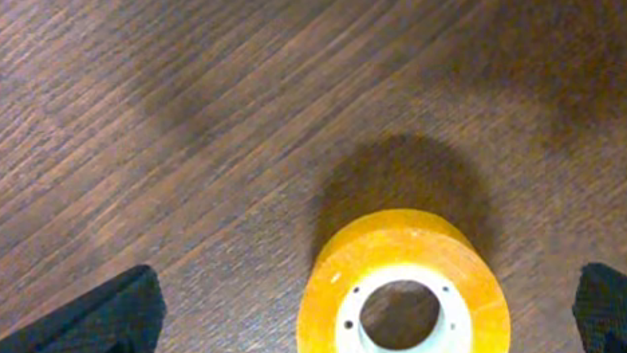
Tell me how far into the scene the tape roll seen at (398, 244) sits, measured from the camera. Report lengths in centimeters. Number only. 10.9
